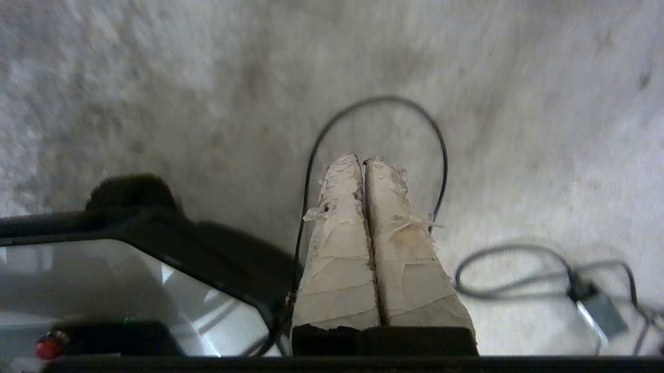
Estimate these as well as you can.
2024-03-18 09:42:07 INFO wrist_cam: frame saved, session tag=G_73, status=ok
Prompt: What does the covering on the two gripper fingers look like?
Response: It is a pale beige wrapping with creases, overlapping seams and frayed, peeling edges.

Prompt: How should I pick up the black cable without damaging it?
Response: Lift it gently, without yanking or kinking it.

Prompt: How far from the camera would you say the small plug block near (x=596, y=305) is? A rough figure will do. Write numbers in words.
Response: Fifty-nine centimetres

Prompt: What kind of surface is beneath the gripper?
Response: It is a mottled grey floor that looks like concrete.

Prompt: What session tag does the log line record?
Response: G_73

